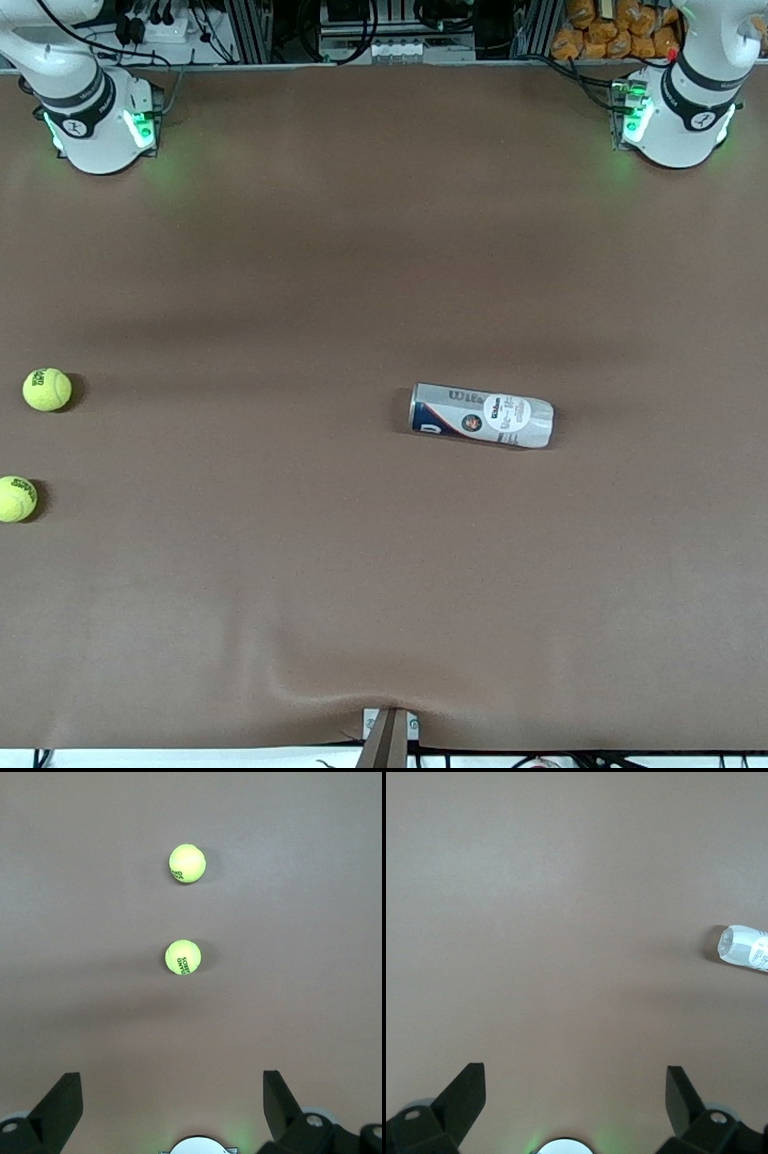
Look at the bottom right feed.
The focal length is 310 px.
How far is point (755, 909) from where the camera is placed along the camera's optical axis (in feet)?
1.983

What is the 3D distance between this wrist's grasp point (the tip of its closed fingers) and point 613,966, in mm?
489

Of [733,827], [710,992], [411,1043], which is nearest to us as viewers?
[733,827]

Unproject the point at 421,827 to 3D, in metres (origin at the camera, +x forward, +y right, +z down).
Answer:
(0.617, -0.302, -0.264)

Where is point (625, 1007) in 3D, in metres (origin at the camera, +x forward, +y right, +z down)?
(0.659, 0.104, 0.097)

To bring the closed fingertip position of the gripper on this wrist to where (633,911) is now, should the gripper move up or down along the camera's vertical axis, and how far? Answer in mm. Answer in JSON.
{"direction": "up", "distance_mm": 168}

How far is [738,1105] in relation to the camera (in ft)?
2.245

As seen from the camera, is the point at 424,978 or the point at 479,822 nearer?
the point at 479,822

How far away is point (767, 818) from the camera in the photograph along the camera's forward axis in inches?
22.50

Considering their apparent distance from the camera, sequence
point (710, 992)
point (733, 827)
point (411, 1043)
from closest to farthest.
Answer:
point (733, 827) < point (710, 992) < point (411, 1043)

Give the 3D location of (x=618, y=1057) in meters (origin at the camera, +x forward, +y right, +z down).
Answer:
(0.681, 0.094, 0.212)

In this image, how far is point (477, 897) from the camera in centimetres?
63.5

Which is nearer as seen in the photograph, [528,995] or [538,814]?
[538,814]

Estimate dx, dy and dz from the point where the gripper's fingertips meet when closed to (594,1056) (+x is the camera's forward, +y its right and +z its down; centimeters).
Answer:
(52.0, 3.9, 14.4)

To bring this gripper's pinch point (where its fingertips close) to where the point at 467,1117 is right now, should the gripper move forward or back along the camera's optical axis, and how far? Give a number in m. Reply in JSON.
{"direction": "back", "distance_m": 0.029}

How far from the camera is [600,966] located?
645 mm

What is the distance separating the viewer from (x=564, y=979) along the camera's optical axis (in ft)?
2.150

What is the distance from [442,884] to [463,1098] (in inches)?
23.27

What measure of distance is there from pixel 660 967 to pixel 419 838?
54.7 centimetres

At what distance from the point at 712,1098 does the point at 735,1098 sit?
55 mm

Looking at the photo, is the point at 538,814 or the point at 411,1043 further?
the point at 411,1043

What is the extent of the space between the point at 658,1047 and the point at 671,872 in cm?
37.3

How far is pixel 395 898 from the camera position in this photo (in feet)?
2.119

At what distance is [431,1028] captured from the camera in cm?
69.5

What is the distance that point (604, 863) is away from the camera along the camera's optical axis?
607 mm

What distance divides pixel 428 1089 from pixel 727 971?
2.362 feet

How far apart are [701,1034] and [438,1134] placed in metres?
0.655
